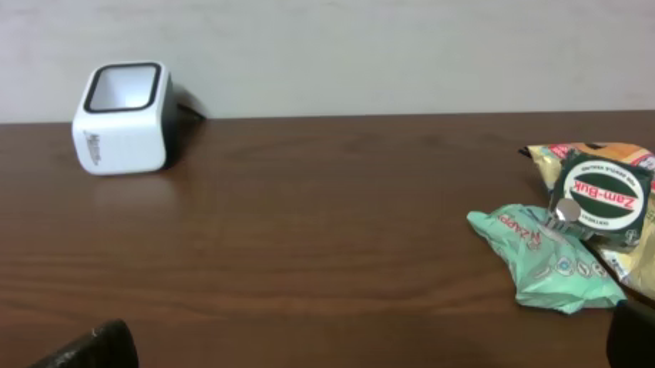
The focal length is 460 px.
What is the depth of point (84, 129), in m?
0.466
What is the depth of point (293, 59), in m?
0.579
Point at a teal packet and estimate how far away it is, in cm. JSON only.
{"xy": [562, 281], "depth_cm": 30.7}
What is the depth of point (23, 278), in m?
0.358
